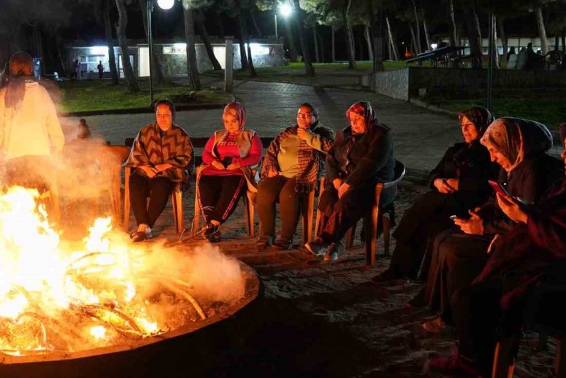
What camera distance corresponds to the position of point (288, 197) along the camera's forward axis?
242 inches

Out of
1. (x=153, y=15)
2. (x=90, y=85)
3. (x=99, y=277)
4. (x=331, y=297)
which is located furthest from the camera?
(x=153, y=15)

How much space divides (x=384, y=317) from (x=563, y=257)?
1.71m

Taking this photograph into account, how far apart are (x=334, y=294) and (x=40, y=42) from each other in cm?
4441

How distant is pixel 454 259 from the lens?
399 cm

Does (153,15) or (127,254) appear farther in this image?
(153,15)

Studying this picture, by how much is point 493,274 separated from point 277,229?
3.64m

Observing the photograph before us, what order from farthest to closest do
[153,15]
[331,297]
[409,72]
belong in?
[153,15]
[409,72]
[331,297]

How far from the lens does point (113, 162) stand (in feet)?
23.0

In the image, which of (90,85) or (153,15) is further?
(153,15)

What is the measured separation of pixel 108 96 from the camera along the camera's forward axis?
83.5 ft

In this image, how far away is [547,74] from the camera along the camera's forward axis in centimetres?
2104

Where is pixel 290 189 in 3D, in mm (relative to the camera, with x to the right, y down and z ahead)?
(74, 3, 6164)

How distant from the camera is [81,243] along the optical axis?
4601 mm

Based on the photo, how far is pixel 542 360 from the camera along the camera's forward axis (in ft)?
12.9

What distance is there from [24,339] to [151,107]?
15.8 metres

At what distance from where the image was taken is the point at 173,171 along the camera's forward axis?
255 inches

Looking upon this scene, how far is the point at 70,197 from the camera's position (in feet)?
27.5

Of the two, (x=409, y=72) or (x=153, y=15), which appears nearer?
(x=409, y=72)

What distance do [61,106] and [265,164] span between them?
1810 cm

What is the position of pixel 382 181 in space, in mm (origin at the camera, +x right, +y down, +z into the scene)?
(912, -69, 5751)

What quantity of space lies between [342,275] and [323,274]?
16 centimetres

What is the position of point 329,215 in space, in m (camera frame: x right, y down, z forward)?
(0.43, 0.25, 5.89)
